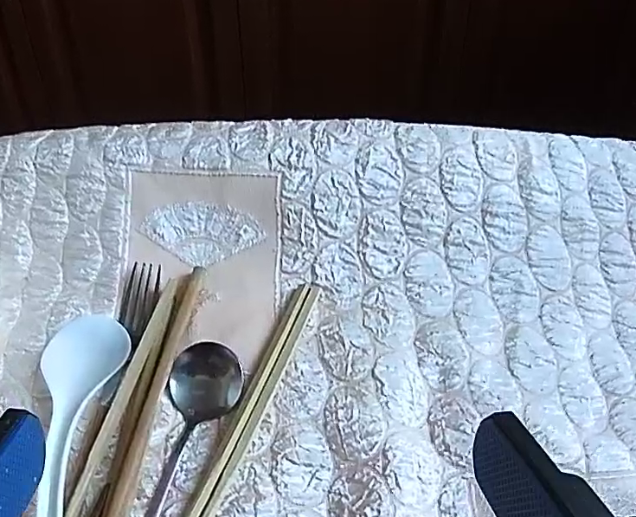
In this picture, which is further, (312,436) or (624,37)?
(624,37)

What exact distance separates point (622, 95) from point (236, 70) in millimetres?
768

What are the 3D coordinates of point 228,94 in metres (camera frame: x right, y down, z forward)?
(-0.163, -0.306, 0.955)

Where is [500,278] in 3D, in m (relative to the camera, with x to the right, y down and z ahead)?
(0.116, 0.012, 0.326)

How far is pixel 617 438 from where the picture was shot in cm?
25.7

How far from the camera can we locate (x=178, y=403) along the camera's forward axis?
26.9 cm

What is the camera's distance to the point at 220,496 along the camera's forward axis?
0.235 metres

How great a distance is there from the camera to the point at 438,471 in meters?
0.249

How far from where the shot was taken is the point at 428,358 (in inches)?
11.62

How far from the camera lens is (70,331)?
295mm

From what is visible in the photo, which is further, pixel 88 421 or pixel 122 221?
pixel 122 221

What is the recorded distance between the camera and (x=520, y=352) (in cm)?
29.9

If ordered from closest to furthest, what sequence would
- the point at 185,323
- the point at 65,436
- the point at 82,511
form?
the point at 82,511 → the point at 65,436 → the point at 185,323

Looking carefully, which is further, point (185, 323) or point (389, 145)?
point (389, 145)

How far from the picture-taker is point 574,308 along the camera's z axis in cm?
31.6

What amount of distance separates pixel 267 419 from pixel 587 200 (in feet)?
0.854

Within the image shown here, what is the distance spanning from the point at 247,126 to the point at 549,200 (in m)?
0.212

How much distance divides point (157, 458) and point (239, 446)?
0.043 m

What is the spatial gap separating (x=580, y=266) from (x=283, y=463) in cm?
22.9

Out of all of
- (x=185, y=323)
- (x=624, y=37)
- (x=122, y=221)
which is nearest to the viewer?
(x=185, y=323)

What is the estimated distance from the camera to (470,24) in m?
0.848

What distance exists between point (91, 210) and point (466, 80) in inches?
31.20

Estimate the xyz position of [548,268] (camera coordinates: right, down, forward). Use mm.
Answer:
(152, 6, 328)
